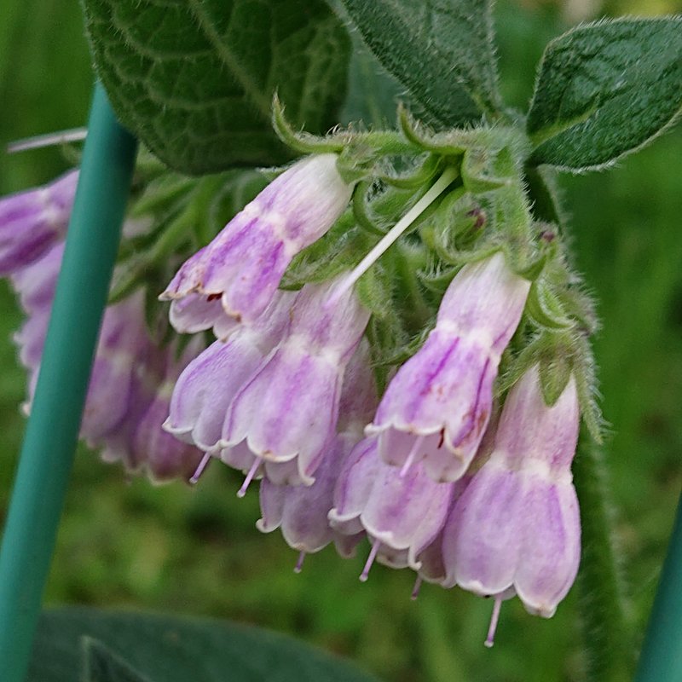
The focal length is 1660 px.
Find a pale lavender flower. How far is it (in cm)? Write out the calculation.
Pixel: (521, 505)
Edges: (504, 592), (536, 367)
Span in the image = sqrt((536 - 504)**2 + (592 - 367)**2) = 227 px
Physical span ~ 1.5 cm
Depth = focal length * physical span / span in the image = 1660 * 1.5 / 227 = 11.0 cm
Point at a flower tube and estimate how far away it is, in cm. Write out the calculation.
Pixel: (452, 373)
Edges: (406, 471), (503, 256)
Span in the image = sqrt((503 - 406)**2 + (471 - 256)**2) = 236 px
Physical span ~ 1.5 cm
Depth = focal length * physical span / span in the image = 1660 * 1.5 / 236 = 10.6 cm
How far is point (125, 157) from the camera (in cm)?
13.0
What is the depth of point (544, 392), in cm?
11.2
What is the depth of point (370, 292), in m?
0.112
